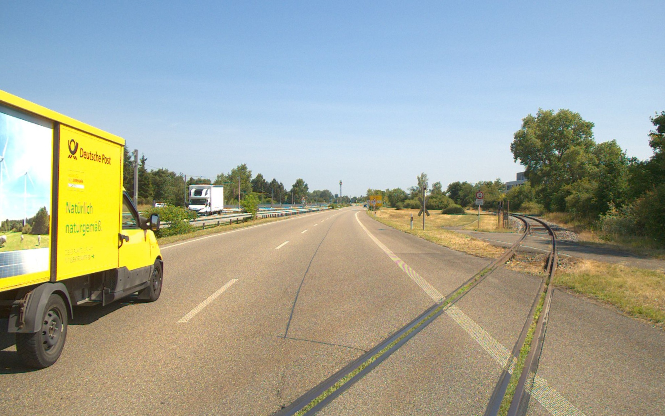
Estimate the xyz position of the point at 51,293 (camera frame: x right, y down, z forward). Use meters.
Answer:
(-2.90, 0.84, 6.04)

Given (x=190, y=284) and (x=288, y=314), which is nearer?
(x=288, y=314)

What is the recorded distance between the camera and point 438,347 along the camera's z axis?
5.98m

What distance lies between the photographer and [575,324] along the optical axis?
7098mm

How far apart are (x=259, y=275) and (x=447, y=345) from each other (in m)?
6.10

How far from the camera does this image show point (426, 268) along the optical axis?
12842mm

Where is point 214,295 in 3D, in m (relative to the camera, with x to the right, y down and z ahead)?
(-1.81, 1.29, 8.98)

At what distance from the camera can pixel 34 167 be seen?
16.0 ft

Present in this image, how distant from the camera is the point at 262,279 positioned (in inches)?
430

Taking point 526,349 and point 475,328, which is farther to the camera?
point 475,328

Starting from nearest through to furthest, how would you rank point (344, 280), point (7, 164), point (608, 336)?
point (7, 164) < point (608, 336) < point (344, 280)

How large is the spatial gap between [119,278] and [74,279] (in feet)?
3.09

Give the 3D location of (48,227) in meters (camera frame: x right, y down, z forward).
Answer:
(-2.49, 0.16, 5.12)

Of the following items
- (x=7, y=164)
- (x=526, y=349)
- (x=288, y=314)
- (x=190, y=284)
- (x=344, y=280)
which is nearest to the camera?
(x=7, y=164)

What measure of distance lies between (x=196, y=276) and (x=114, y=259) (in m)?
4.32

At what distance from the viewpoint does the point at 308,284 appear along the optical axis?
10.3 m

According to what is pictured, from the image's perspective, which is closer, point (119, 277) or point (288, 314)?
point (119, 277)

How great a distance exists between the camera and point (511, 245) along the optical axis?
65.8 feet

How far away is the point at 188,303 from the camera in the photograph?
8.27 m

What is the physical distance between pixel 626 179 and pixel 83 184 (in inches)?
1943

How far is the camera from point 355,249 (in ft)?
58.1

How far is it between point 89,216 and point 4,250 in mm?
1573

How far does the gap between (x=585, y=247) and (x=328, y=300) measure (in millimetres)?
13387
